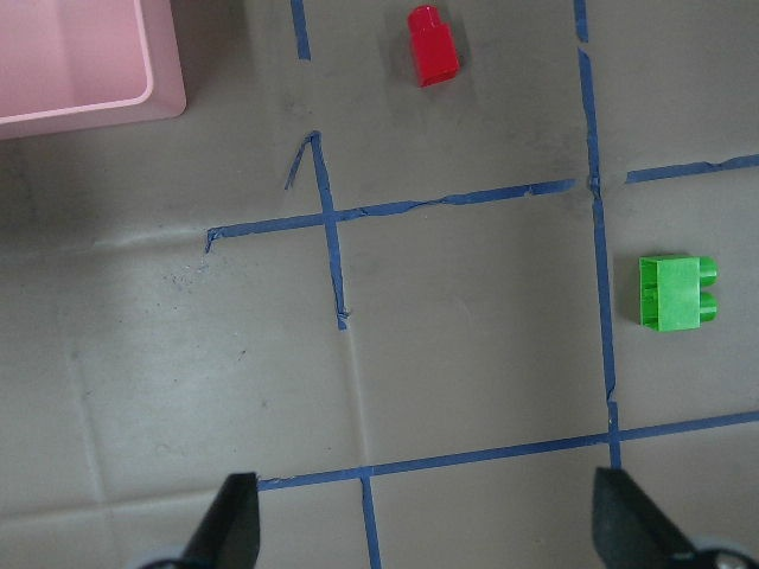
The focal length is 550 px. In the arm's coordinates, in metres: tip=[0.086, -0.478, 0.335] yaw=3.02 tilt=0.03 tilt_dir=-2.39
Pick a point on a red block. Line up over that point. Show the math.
Red block: pixel (433, 50)
Going straight down, the gripper lands at: (390, 321)
Gap right in the image ≈ 0.036 m
Gap up in the image ≈ 0.226 m
Image right, in the arm's axes = (cos(yaw), sin(yaw)) = (cos(3.02), sin(3.02)) = (-0.993, 0.121)
Image up, in the arm's axes = (-sin(yaw), cos(yaw)) = (-0.121, -0.993)
Move = gap right × image right + gap up × image up = 0.036 × (-0.993, 0.121) + 0.226 × (-0.121, -0.993) = (-0.063, -0.220) m
Target = tip + move = (0.086, -0.478) + (-0.063, -0.220) = (0.023, -0.698) m
Length of the move = √((-0.063)² + (-0.220)²) = 0.229 m
Already lined up (within 0.02 m)? 0.229 ≥ 0.02, so no
